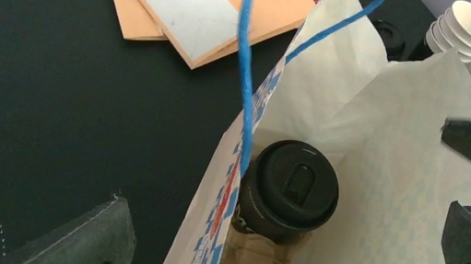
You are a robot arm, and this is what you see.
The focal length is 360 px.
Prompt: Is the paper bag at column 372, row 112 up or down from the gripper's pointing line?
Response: down

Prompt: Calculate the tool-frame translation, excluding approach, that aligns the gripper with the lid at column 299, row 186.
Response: 0.8 centimetres to the right and 14.6 centimetres down

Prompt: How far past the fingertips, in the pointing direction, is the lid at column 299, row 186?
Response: 19.5 centimetres

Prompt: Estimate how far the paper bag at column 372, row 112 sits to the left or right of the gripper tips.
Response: 8.1 centimetres to the right

